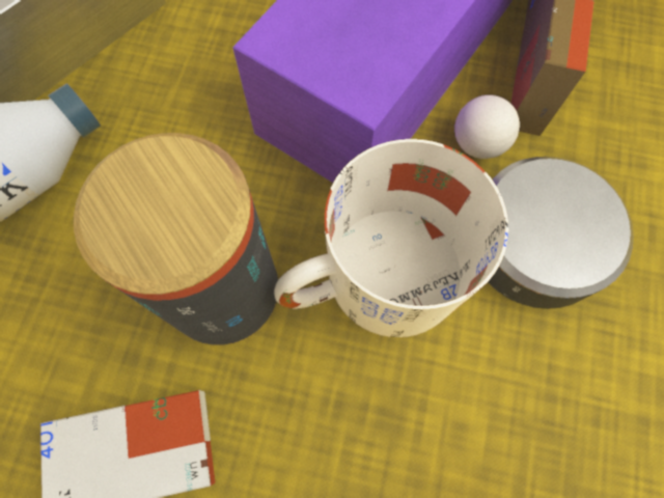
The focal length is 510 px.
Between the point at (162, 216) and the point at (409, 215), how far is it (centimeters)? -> 17.1 cm
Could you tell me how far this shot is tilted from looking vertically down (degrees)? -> 20 deg
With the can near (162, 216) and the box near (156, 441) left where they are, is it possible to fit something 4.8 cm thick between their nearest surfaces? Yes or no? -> no
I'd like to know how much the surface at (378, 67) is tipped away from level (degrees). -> 0 deg
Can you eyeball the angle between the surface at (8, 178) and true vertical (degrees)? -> 26 deg
